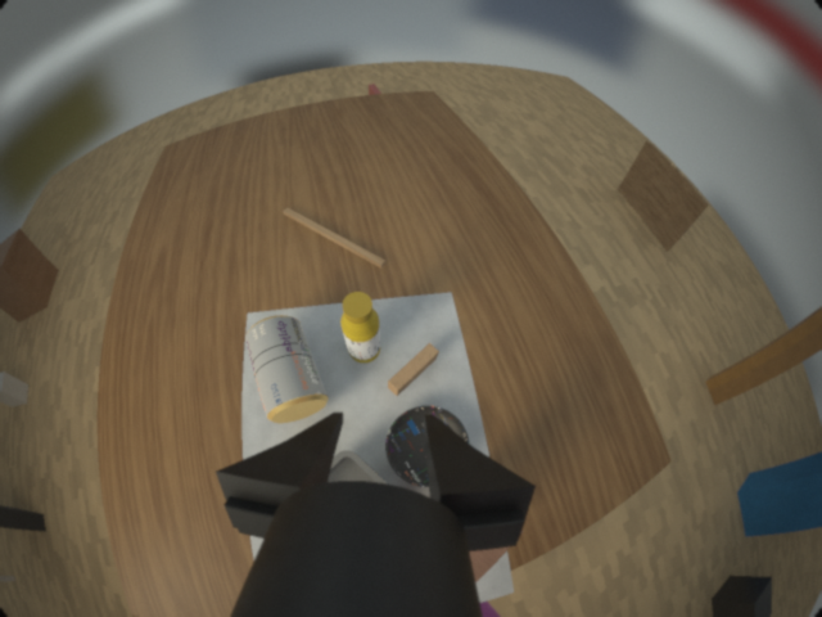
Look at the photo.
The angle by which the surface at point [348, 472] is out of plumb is 90°.
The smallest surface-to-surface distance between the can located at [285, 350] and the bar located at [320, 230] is 15.1 cm.
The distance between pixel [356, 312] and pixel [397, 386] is 10.6 cm.
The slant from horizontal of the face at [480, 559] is 0°.
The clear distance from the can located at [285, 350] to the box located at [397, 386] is 7.1 cm.
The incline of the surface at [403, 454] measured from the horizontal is 0°.
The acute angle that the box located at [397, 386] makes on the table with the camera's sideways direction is 45°.
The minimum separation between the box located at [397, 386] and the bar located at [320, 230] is 14.7 cm.
